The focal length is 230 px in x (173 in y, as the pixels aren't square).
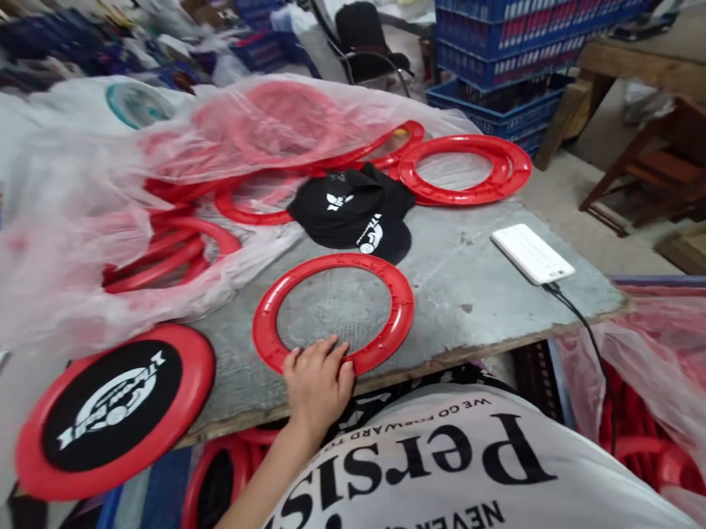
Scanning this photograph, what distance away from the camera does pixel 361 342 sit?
1.290 feet

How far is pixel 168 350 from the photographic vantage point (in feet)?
1.702

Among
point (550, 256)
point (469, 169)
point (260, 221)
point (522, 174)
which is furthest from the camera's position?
point (260, 221)

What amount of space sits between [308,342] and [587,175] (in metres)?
1.687

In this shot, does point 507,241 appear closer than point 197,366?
Yes

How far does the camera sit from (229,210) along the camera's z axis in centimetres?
68.5

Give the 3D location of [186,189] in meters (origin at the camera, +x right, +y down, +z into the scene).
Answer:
(-0.402, -0.251, 0.700)

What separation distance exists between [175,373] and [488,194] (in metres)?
0.722

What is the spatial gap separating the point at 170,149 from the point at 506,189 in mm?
767

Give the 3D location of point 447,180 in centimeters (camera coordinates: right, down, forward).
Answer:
(22.4, -26.2, 51.0)

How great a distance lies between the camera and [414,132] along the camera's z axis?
0.618 m

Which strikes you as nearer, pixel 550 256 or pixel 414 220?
pixel 550 256

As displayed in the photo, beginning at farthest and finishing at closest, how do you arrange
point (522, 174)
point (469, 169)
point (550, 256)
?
point (469, 169), point (522, 174), point (550, 256)

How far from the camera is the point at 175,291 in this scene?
51.0 centimetres

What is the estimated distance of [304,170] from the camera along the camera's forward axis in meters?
0.676

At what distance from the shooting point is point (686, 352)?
0.432 meters

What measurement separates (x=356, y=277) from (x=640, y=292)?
2.598ft

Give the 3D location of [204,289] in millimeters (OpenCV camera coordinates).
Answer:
(-278, 66, 536)

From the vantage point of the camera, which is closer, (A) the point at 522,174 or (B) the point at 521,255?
(B) the point at 521,255

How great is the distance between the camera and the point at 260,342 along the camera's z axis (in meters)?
0.457

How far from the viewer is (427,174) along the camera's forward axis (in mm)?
545

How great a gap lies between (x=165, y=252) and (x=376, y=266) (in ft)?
1.666

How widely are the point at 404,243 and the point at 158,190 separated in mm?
680
